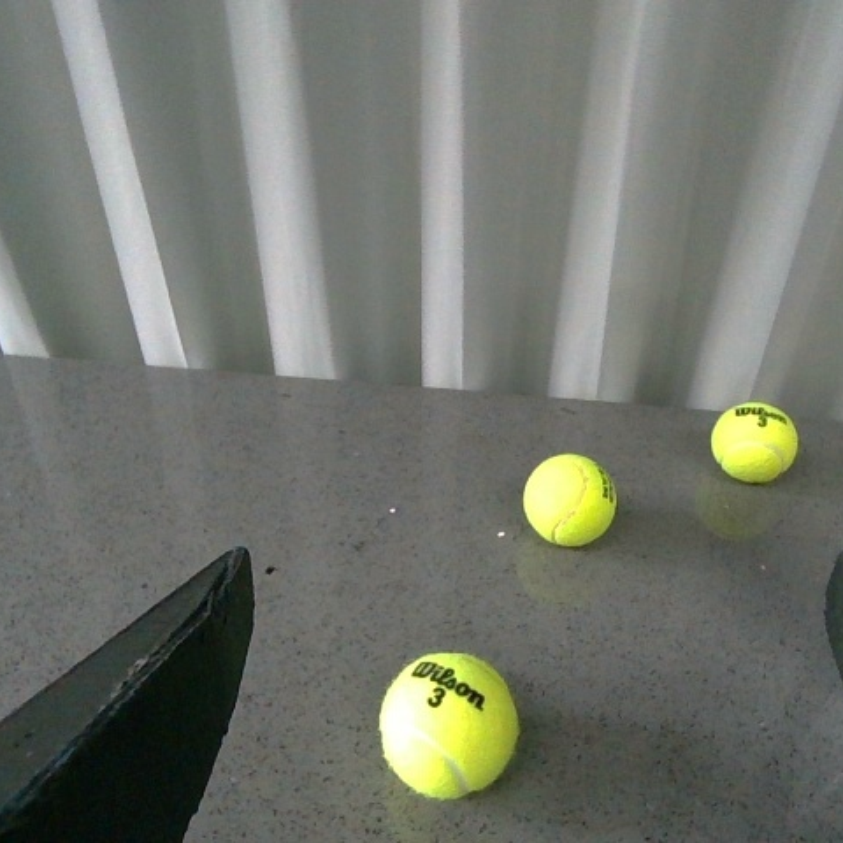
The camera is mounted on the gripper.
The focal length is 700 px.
the ball depth (from camera) (cm)	32.5
the ball grip opening (cm)	6.9
